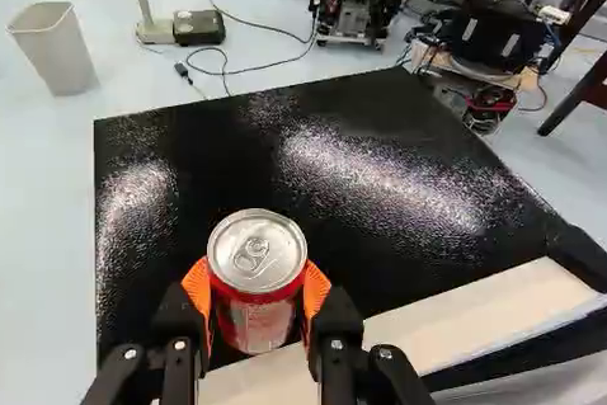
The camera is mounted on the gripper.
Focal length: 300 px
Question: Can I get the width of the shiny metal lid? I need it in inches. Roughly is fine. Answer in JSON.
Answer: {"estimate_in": 2}

